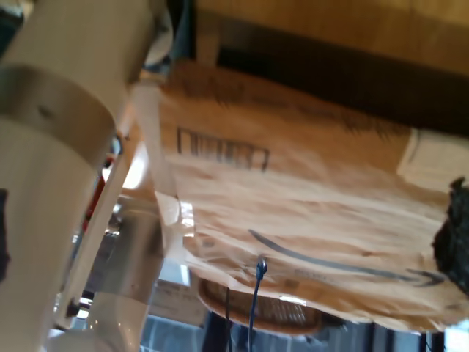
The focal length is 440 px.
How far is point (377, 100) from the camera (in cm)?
42.3
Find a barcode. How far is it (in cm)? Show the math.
Position in the image: (239, 154)
Endpoints: (177, 140), (268, 161)
Size in pixels = √((268 − 177)² + (161 − 140)²) = 93 px
Physical size ≈ 7.8 cm
Distance from the camera = focal length × physical size / size in pixels = 440 × 7.8 / 93 = 36.9 cm
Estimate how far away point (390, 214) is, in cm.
45.9
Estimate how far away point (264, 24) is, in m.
0.38
